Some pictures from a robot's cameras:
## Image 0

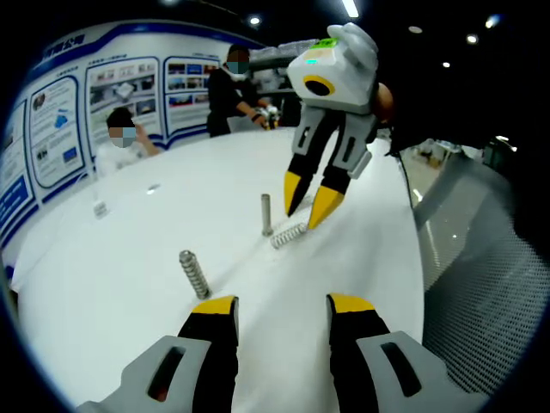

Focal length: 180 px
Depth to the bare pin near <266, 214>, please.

22.9 cm

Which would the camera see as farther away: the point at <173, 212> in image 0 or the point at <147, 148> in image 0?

the point at <147, 148> in image 0

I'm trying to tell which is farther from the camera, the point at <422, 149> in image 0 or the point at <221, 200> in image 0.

the point at <422, 149> in image 0

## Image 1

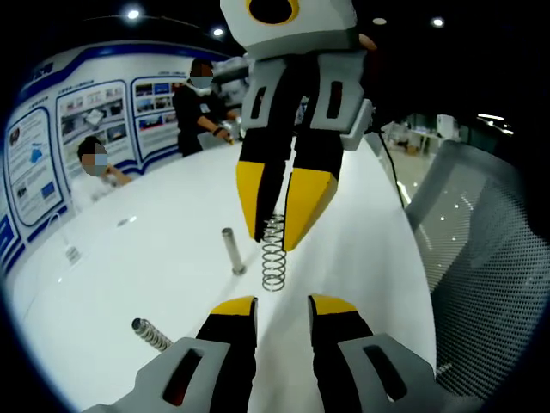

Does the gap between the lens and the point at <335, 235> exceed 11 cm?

yes

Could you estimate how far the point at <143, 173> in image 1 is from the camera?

175.7 cm

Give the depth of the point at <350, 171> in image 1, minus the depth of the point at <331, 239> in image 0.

24.4 cm

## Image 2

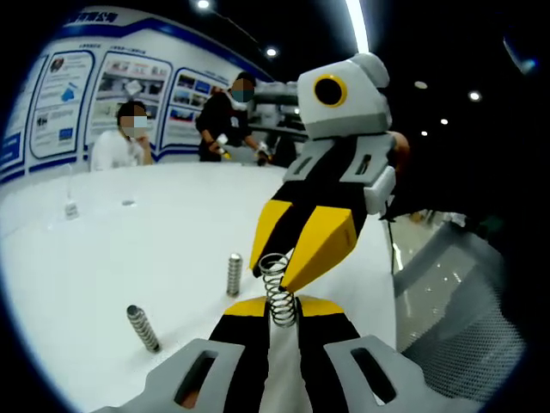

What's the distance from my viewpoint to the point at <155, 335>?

11.4 cm

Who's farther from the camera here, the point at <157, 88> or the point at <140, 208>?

the point at <157, 88>

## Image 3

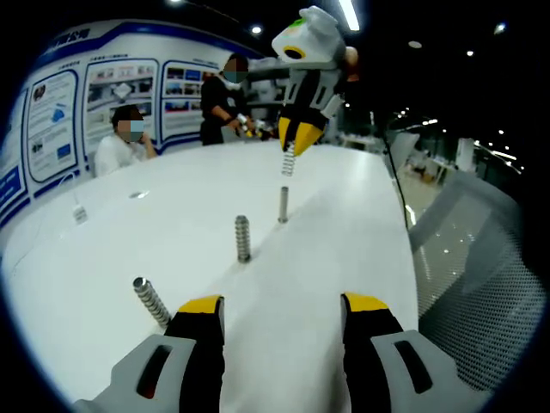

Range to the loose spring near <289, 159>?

23.6 cm

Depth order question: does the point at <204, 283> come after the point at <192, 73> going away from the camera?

no

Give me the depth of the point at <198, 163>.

67.8 cm

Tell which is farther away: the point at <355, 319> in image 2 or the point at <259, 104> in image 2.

the point at <259, 104> in image 2

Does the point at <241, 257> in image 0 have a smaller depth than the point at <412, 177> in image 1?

yes

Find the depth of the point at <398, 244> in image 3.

24.4 cm

